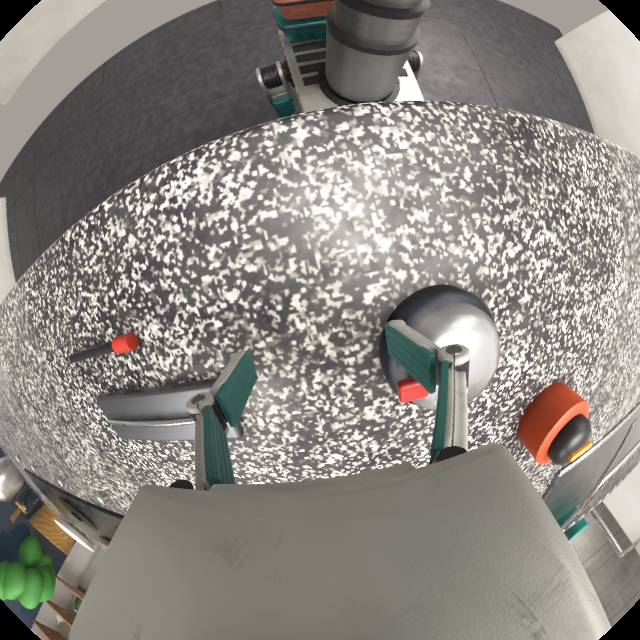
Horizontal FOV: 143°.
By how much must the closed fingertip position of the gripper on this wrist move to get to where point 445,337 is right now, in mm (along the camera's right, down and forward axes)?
(83, -14, -12)

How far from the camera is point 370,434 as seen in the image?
0.802 feet

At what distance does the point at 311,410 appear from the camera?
0.234 meters

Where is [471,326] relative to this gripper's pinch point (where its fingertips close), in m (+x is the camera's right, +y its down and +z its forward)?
(0.104, -0.021, -0.014)

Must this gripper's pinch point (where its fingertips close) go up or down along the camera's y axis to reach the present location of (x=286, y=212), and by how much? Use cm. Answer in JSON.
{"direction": "up", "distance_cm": 10.6}

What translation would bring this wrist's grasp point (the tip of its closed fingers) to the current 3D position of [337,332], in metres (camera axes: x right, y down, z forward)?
(0.013, -0.015, 0.039)

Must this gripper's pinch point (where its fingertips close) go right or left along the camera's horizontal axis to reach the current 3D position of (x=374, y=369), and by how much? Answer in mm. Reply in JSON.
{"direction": "right", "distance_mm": 47}

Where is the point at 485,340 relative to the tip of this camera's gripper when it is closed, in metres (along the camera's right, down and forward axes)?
(0.118, -0.011, -0.013)

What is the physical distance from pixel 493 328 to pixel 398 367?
0.080 metres

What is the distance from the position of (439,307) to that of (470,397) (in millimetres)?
78

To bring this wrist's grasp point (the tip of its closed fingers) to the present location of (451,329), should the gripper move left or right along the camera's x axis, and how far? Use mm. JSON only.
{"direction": "right", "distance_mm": 88}

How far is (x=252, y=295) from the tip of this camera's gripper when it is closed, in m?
0.078

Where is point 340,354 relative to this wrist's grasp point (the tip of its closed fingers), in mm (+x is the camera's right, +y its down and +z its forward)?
(16, 4, 45)

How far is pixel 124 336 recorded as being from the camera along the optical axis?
198 mm

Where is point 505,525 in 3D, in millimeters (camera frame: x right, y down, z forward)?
(31, 34, 25)

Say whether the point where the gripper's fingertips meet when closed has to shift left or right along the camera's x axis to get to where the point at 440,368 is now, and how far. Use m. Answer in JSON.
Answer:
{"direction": "right", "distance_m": 0.054}

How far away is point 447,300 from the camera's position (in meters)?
0.175

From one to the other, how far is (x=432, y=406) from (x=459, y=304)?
0.081 metres

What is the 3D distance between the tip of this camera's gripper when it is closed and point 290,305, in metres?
0.055

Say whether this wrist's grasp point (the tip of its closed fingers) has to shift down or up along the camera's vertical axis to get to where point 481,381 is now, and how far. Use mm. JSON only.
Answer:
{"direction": "down", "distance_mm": 22}
